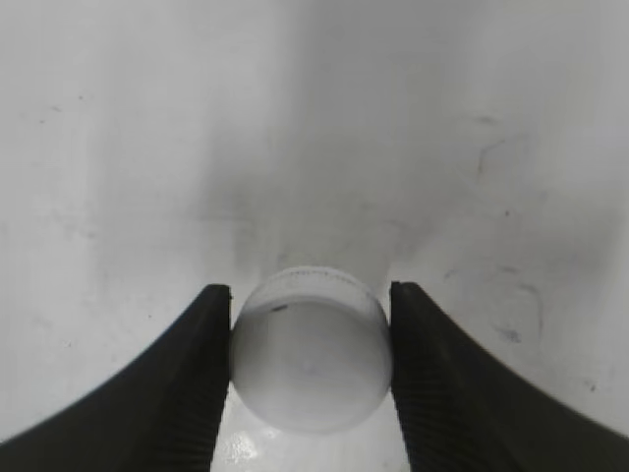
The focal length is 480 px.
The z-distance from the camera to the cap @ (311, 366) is 4 in.
